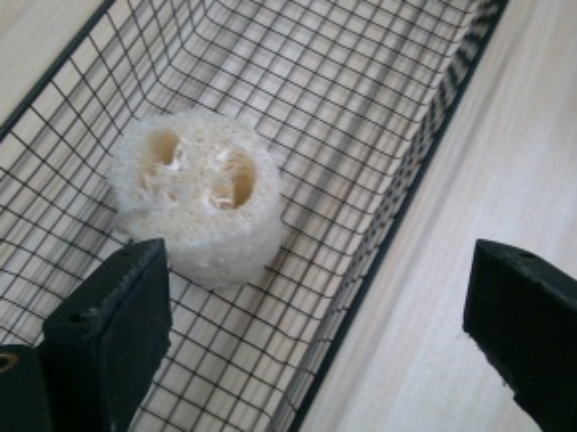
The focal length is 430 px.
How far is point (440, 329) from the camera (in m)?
0.229
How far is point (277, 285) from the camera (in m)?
0.229
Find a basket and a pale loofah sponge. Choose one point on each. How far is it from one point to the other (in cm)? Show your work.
Basket: pixel (341, 74), depth ≈ 26.3 cm
Pale loofah sponge: pixel (193, 178), depth ≈ 15.7 cm
Gap across the image ≈ 10.4 cm
Depth gap = 26.3 - 15.7 = 10.6 cm
Straight-line distance = √(gap across the image² + depth gap²) = √(10.4² + 10.6²) = 14.8 cm
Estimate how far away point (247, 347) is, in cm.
22.1
